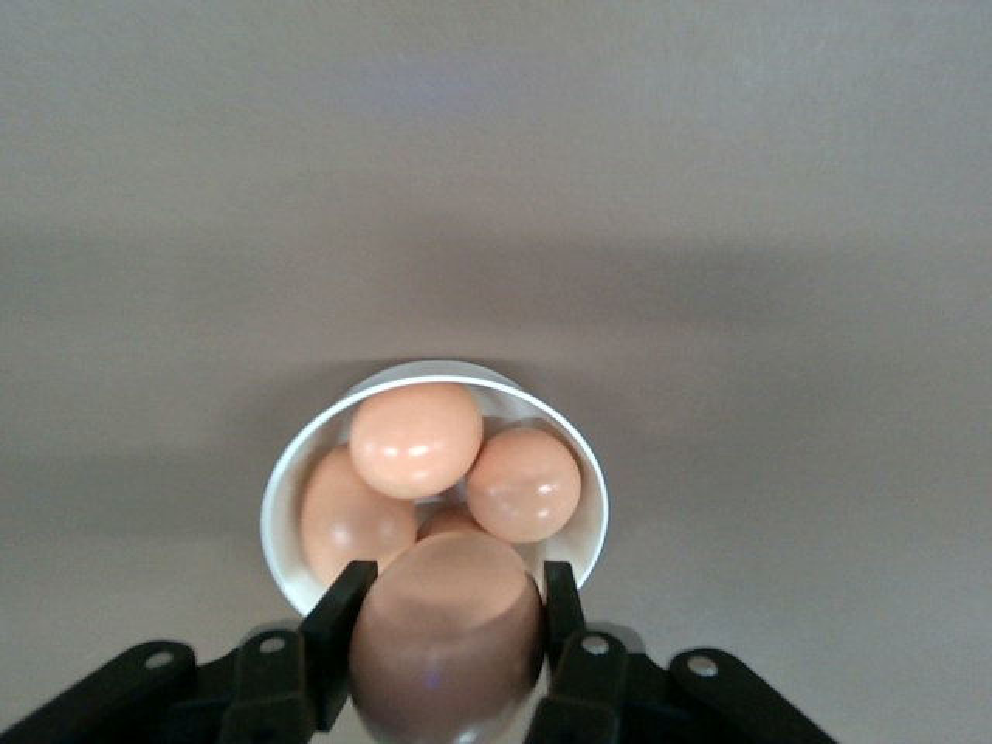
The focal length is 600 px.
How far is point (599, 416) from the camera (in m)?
0.246
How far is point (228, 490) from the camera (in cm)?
24.1
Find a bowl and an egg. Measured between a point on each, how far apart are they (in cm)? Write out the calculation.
Bowl: pixel (304, 448), depth: about 20.5 cm
Egg: pixel (524, 479), depth: about 19.8 cm
Offset in the image plane: about 7.6 cm
Depth offset = 20.5 - 19.8 = 0.7 cm
Distance = sqrt(offset in the image plane^2 + depth offset^2) = sqrt(7.6^2 + 0.7^2) = 7.6 cm
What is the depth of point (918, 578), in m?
0.302
